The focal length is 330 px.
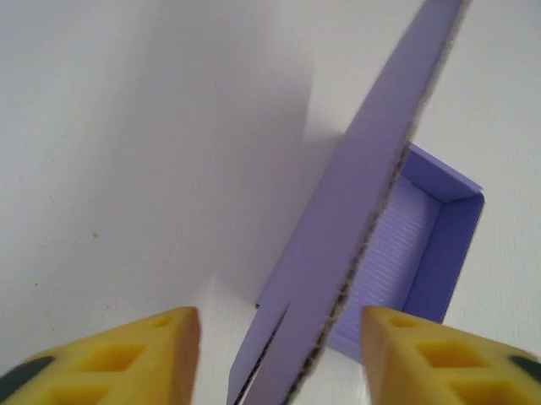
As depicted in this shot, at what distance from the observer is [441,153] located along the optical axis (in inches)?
10.93

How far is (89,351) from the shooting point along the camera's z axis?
0.07 meters

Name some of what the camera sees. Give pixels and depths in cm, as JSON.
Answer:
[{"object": "tray", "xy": [439, 245], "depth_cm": 24.7}]

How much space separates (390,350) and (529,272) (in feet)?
0.91

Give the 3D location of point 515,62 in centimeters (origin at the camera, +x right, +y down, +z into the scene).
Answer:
(23.6, -13.3, 31.3)

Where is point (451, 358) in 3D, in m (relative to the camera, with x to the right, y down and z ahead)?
(0.039, 0.033, 0.070)

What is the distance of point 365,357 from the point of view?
0.290 feet

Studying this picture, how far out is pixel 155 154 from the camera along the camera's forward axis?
0.23m

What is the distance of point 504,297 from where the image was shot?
0.26 metres

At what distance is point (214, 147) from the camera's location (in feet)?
0.80

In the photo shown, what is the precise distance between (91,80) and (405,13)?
276 millimetres

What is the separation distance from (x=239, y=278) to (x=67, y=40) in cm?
21.4

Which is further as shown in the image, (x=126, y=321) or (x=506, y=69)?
(x=506, y=69)

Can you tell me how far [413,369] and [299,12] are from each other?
0.30 meters

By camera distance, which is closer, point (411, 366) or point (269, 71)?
point (411, 366)

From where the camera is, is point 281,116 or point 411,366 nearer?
point 411,366

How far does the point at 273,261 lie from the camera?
9.20 inches

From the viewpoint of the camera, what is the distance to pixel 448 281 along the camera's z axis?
0.22 meters
